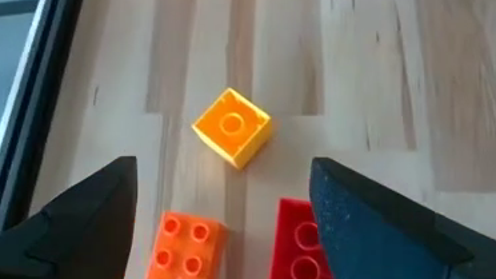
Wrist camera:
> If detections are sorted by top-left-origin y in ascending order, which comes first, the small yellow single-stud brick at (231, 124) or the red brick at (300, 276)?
the small yellow single-stud brick
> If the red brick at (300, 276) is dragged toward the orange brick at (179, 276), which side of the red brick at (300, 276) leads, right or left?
left
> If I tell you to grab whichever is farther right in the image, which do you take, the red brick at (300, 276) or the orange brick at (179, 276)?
the red brick
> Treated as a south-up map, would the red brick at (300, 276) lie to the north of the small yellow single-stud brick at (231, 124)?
yes
